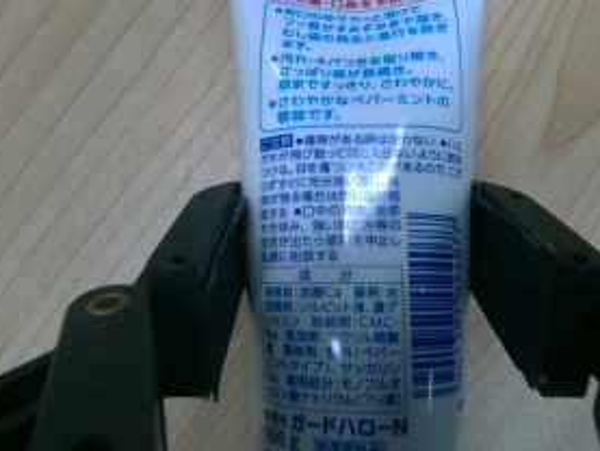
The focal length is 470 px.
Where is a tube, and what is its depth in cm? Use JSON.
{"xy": [356, 181], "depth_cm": 8.8}
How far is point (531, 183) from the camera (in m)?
0.112
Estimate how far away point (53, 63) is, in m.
0.119
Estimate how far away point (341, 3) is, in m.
0.102
